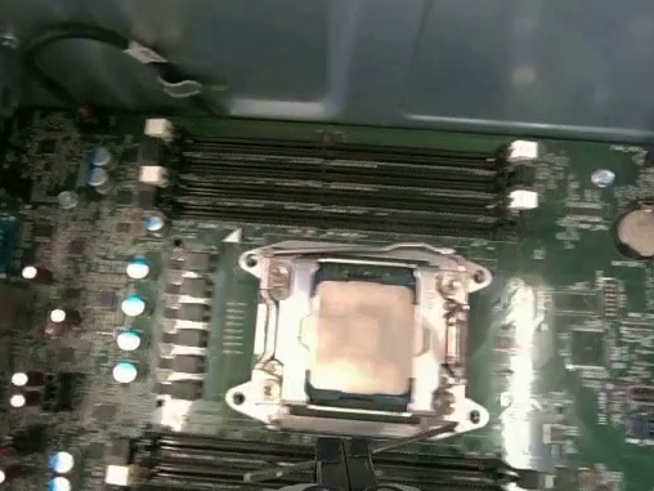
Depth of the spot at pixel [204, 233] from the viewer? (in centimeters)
about 21.4 cm
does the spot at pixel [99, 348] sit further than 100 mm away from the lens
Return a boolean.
true
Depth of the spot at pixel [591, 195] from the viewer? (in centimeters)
about 21.9 cm
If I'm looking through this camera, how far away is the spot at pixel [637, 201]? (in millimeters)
about 216 mm
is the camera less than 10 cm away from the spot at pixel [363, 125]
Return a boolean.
false
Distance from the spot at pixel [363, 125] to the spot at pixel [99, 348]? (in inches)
about 5.7 in
